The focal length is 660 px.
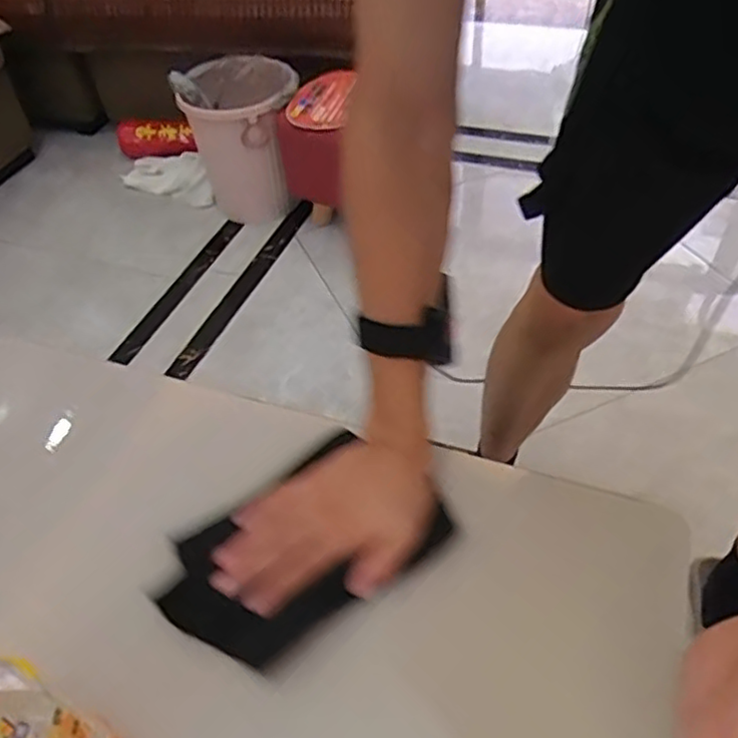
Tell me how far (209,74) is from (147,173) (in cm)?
35.4

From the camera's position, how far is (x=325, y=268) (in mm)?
1413

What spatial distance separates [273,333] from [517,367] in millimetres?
681

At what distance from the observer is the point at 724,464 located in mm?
1005

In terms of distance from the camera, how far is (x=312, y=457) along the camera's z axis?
1.715 feet

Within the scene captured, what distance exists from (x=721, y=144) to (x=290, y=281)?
0.982 m

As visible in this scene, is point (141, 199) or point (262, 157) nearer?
point (262, 157)

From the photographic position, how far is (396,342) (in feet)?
1.441

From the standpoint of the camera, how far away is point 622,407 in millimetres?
1109

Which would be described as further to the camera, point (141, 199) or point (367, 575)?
point (141, 199)

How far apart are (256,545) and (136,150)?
1542 mm

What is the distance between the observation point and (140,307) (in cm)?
137.3

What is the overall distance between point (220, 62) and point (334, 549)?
129.6cm

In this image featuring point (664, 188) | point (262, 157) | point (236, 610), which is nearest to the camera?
point (236, 610)

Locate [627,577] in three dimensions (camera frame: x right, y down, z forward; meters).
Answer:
(0.342, 0.276, 0.879)

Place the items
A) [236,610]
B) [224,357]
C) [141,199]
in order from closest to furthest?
[236,610], [224,357], [141,199]

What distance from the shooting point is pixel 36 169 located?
5.674 feet

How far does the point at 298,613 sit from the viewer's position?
435 millimetres

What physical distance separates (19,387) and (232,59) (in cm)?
82.5

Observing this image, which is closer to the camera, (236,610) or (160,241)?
(236,610)

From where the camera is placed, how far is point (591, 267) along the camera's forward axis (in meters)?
0.616

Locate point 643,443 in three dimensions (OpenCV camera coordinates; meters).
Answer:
(0.442, 0.121, 1.072)

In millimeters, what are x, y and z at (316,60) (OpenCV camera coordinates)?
(-123, -716, 1550)
